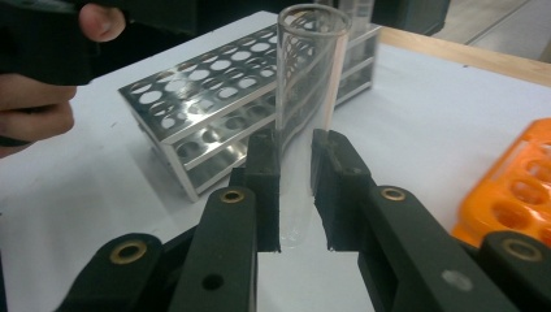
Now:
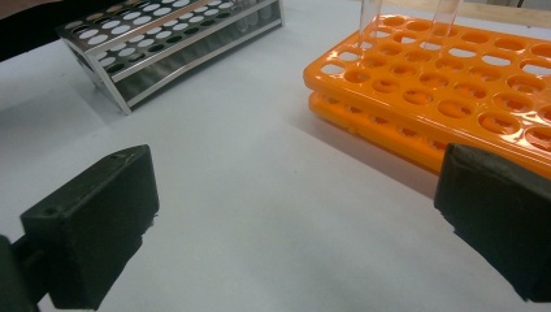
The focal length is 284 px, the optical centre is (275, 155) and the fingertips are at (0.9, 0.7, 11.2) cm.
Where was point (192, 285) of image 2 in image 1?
out of view
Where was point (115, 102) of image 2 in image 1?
[180, 185]
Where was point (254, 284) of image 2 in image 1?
out of view
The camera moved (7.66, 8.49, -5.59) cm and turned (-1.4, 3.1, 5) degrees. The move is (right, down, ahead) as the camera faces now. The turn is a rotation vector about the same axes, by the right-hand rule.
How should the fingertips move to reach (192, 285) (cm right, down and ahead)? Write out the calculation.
In image 1: out of view, so can't triangulate
Estimated depth ~ 16.7 cm
Right of the camera = (x - centre x) * depth / focal length = (192 - 275) * 16.7 / 284 = -4.9 cm
Down from the camera = (y - centre y) * depth / focal length = (285 - 155) * 16.7 / 284 = 7.6 cm
From the fingertips = (right, down, depth) - fingertips = (-4.9, 7.6, 16.7) - (0.9, 0.7, 11.2) = (-5.8, 6.9, 5.5) cm
Between the fingers? no
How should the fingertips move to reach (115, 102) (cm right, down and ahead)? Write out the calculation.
In image 1: (180, 185)
Lens distortion: small
With the camera's turn undone = (180, 185) rotated by (1.4, -3.1, -5) degrees = (166, 187)
Disparity in y = 187 - 102 = 85 px
Pixels from centre = 187 - 155 = 32 px
Depth = (focal length * move down - pixels from centre * move ahead) / disparity = (284 * 8.49 - 32 * (-5.59)) / 85 = (2411.16 - (-178.88)) / 85 = 2590.04 / 85 = 30.5 cm
Right of the camera ~ -17.4 cm
Down from the camera ~ -5.8 cm
From the fingertips = (right, down, depth) - fingertips = (-17.4, -5.8, 30.5) - (0.9, 0.7, 11.2) = (-18.3, -6.5, 19.3) cm
Between the fingers? no
